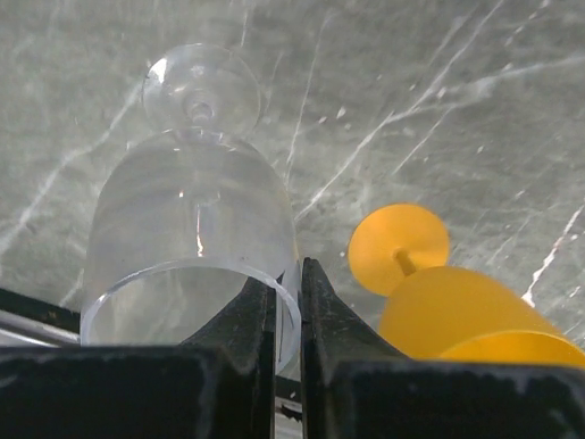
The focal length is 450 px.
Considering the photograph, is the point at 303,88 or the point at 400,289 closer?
the point at 400,289

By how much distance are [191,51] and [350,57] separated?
0.328 ft

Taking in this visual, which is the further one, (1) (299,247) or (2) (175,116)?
(1) (299,247)

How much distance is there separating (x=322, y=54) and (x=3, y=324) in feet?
1.003

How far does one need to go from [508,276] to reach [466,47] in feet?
0.568

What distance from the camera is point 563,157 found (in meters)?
0.306

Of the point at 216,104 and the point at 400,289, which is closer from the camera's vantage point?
the point at 400,289

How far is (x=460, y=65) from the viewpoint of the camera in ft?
0.928

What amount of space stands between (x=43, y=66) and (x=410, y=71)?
232 mm

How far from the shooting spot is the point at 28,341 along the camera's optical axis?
1.112ft

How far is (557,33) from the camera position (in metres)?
0.278

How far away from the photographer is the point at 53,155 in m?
0.295

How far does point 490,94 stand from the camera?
0.952 feet

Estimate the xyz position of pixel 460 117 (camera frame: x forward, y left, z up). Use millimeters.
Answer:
(295, -113, 68)

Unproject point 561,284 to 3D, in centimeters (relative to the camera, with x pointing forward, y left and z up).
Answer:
(34.2, -20.9, -5.1)

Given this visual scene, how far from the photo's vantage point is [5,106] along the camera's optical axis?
0.930 feet

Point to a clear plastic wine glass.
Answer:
[190, 220]

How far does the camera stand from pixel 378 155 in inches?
11.88
